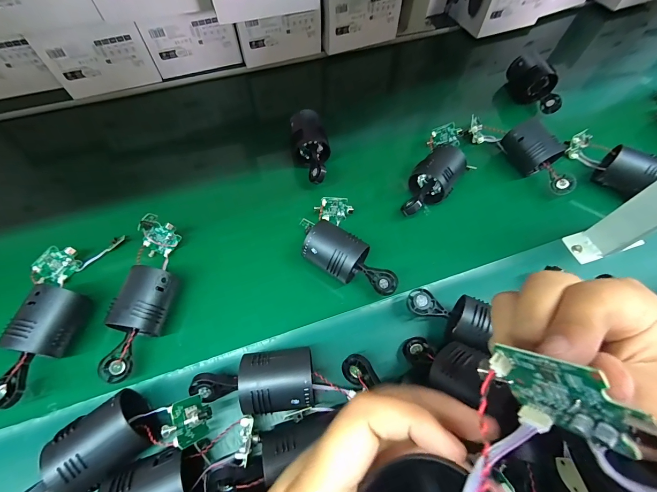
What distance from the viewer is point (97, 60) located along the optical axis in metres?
0.482

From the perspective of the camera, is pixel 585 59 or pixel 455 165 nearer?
pixel 455 165

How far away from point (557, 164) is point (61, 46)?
30.60 inches

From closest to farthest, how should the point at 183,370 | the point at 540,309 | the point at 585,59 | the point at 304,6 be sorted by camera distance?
the point at 540,309
the point at 183,370
the point at 304,6
the point at 585,59

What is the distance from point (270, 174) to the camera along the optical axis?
28.96 inches

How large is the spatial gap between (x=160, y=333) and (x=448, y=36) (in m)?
0.794

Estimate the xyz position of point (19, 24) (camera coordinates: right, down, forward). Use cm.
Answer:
(-41.3, -29.6, 40.8)

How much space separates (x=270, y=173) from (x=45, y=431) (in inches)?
22.89

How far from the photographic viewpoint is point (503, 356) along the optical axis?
111mm

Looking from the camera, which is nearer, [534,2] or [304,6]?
[304,6]

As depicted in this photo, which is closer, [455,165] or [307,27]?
[455,165]

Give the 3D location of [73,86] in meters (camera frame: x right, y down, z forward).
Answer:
(-0.419, -0.262, 0.502)

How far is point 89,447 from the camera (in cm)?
24.4

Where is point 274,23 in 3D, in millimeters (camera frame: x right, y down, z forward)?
(-92, -377, 517)

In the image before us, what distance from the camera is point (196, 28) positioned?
501 mm

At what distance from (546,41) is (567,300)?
905 millimetres

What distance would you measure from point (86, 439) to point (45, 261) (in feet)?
0.749

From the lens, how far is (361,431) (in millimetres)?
114

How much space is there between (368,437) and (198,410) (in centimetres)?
21.6

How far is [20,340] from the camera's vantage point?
0.290 meters

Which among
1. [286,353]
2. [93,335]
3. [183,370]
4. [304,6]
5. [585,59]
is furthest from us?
[585,59]

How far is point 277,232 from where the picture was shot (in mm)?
777

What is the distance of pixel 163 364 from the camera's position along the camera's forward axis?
58.9 centimetres
